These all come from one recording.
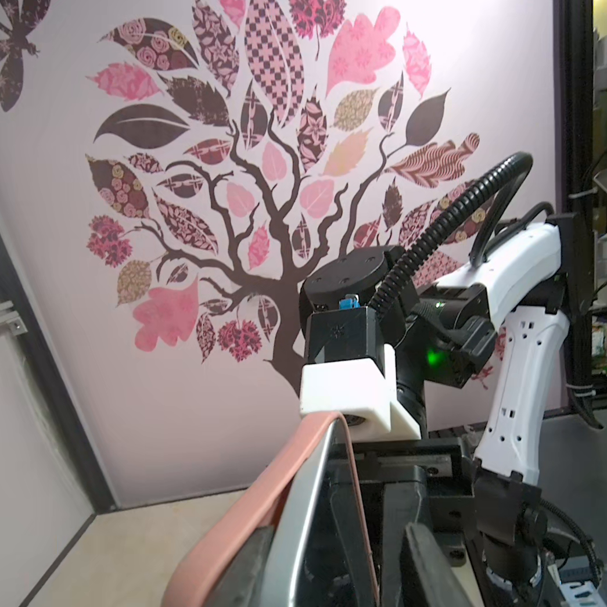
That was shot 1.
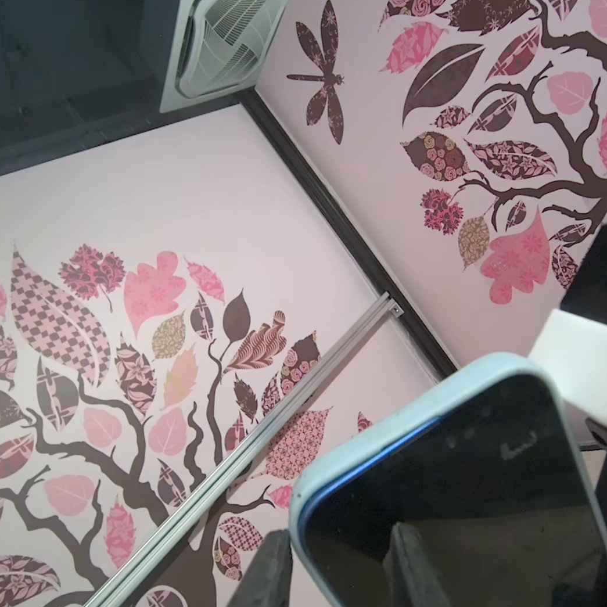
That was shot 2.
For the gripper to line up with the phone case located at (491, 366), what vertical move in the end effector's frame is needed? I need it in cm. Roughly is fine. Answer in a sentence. In tool coordinates, the vertical delta from the gripper's pointing axis to the phone case located at (491, 366) is 4 cm up.
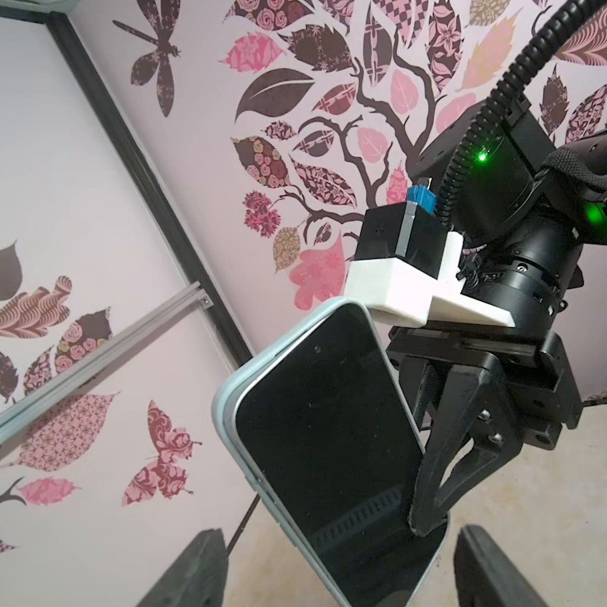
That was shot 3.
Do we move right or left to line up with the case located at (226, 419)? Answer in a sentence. With the gripper as reference, the case located at (226, 419) sits to the left.
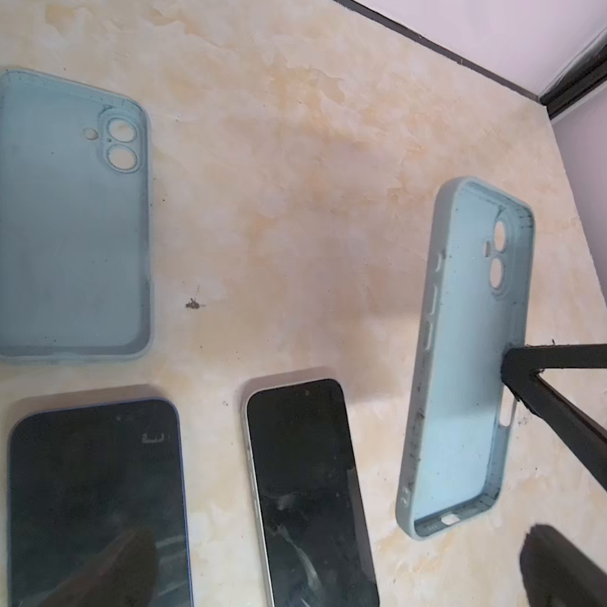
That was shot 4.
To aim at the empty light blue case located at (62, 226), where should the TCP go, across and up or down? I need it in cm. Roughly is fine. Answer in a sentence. Along its own axes, the gripper should go toward the empty light blue case located at (62, 226) by 14 cm to the left and 4 cm up.
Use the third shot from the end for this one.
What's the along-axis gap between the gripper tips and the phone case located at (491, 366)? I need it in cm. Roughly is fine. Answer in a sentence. The forward distance from the fingertips along the gripper's pointing direction to the phone case located at (491, 366) is 2 cm.
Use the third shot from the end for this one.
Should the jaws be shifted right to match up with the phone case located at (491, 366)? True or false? True
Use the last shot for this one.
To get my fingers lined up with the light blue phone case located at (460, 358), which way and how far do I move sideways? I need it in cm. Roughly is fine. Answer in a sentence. Lining my fingers up with the light blue phone case located at (460, 358) takes a sideways move of 6 cm to the right.
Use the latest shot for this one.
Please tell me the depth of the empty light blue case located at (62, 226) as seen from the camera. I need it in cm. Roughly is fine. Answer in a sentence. Seen from the camera, the empty light blue case located at (62, 226) lies at a depth of 21 cm.
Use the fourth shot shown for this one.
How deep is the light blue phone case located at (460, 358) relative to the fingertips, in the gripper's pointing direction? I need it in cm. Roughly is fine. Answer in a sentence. Measured along the approach axis, the fingertips are short of the light blue phone case located at (460, 358) by 10 cm.
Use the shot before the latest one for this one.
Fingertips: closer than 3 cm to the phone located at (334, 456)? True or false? False
